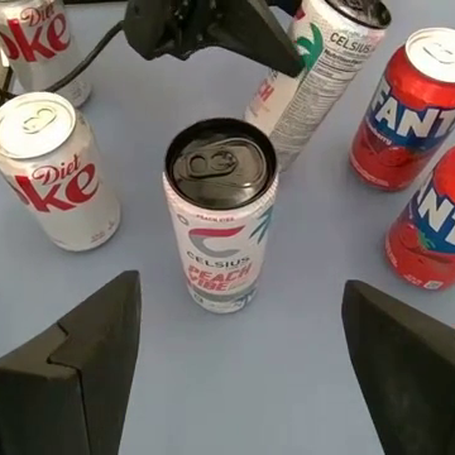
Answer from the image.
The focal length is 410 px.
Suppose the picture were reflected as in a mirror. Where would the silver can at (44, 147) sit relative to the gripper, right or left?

Right.

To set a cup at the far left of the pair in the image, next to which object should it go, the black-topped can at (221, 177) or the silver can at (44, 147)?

The silver can.

